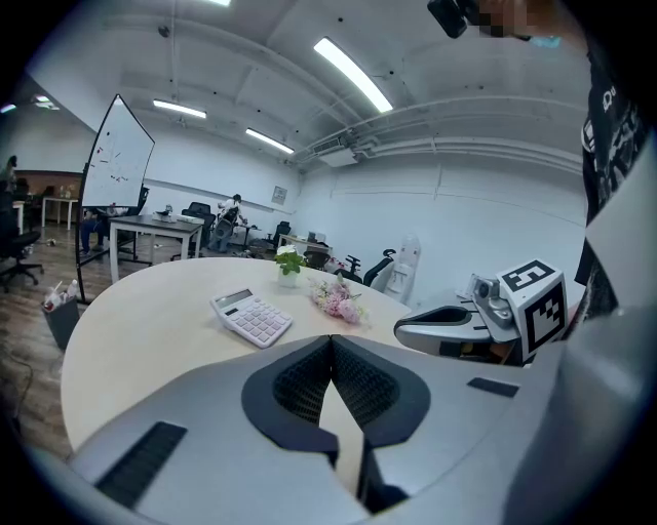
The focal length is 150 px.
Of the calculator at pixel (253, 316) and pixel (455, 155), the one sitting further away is pixel (455, 155).
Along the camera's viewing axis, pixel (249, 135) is 3.4 m out.
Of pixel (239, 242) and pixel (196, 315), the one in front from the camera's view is pixel (196, 315).
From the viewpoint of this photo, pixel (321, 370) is 0.1 m away.
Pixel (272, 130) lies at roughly 3.3 m from the camera.
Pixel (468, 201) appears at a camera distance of 1.9 m.
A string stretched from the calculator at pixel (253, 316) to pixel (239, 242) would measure 5.1 m.
